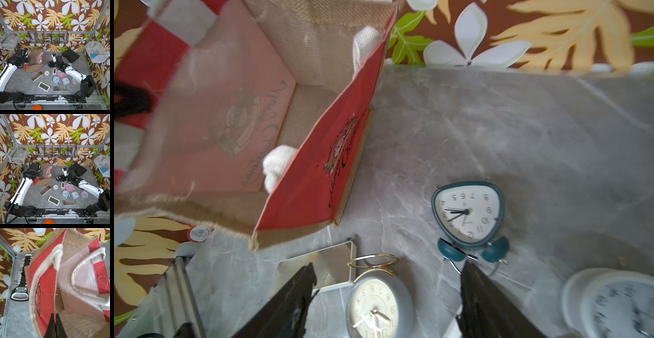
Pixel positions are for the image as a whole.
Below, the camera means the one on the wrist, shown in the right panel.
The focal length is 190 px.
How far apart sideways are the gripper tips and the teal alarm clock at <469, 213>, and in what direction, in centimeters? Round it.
right 11 centimeters
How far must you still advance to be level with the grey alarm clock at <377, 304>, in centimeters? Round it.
about 8 centimeters
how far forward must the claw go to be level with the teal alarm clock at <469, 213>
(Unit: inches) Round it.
about 5 inches
